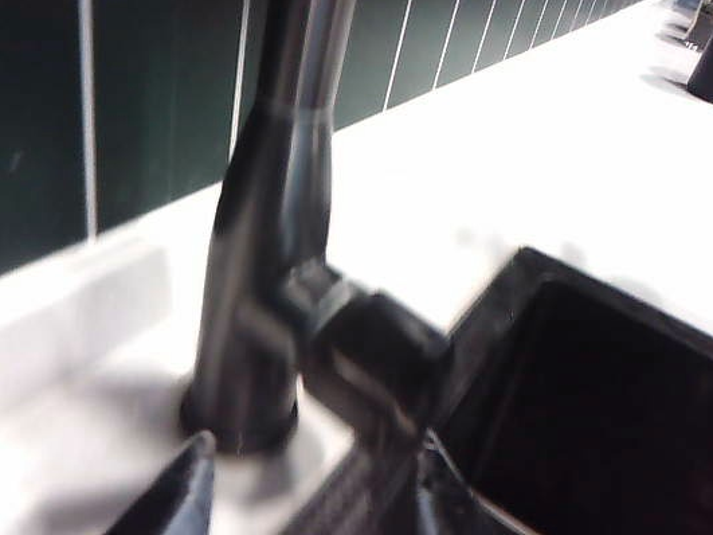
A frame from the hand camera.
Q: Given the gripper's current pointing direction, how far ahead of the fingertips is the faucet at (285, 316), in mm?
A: 91 millimetres
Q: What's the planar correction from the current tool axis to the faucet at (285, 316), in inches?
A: 0.8 inches left, 1.8 inches down
